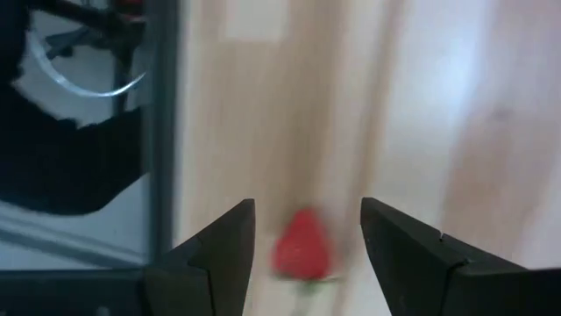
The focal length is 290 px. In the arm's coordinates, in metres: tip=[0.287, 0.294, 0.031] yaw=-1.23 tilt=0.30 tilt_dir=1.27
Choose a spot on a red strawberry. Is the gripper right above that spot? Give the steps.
Red strawberry: at (301, 254)
Spot straight below the gripper: (320, 182)
Error right in the picture ≈ -0.009 m
Error up in the picture ≈ -0.039 m
Picture right, in the arm's axes = (cos(yaw), sin(yaw)) = (cos(-1.23), sin(-1.23)) = (0.334, -0.942)
Picture up, in the arm's axes = (-sin(yaw), cos(yaw)) = (0.942, 0.334)
Move = error right × picture right + error up × picture up = -0.009 × (0.334, -0.942) + (-0.039) × (0.942, 0.334) = (-0.040, -0.005) m
New position = tip + move = (0.287, 0.294) + (-0.040, -0.005) = (0.247, 0.289) m
Distance to move = √((-0.040)² + (-0.005)²) = 0.040 m
Lined up (within 0.02 m)? 0.040 ≥ 0.02, so no
